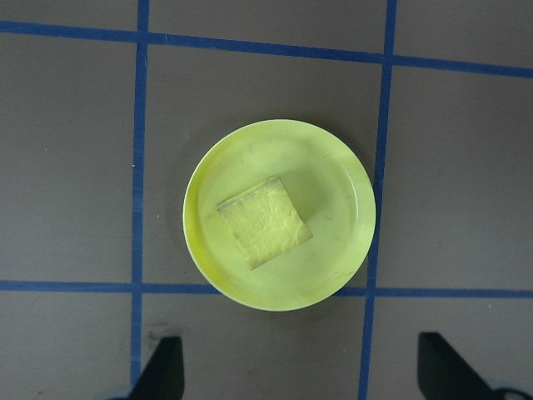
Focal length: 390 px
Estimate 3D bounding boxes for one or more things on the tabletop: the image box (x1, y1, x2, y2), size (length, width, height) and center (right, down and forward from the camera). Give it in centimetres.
yellow plate: [183, 120, 376, 311]; [18.1, 18.1, 1.6]; [1.4, 1.6, 37.9] cm

